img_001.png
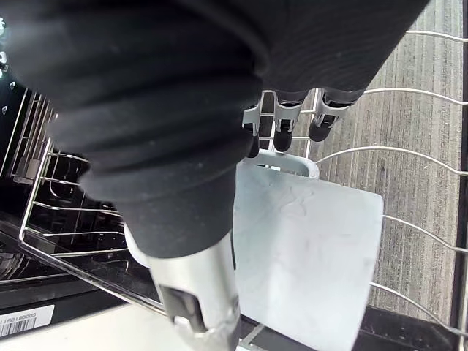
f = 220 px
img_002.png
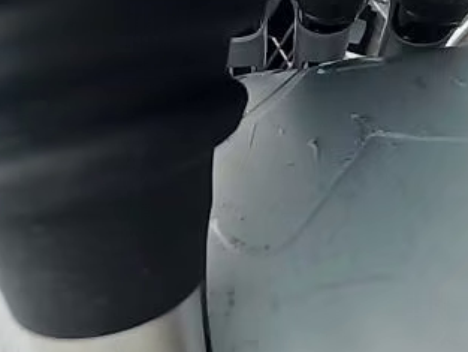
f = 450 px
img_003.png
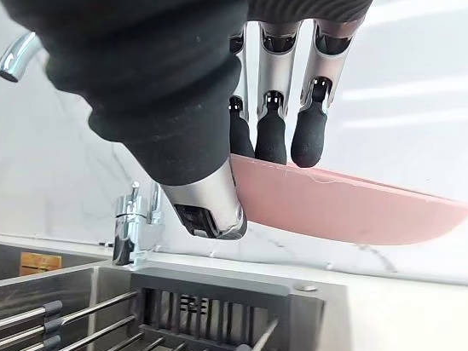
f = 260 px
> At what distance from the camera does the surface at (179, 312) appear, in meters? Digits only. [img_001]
0.070
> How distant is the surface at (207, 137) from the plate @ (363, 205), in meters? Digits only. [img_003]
0.063
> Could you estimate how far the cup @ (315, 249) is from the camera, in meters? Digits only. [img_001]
0.105
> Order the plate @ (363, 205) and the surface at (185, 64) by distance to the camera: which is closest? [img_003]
surface at (185, 64)
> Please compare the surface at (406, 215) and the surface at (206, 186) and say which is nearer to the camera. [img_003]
surface at (206, 186)
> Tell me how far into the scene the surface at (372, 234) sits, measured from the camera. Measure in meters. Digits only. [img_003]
0.098
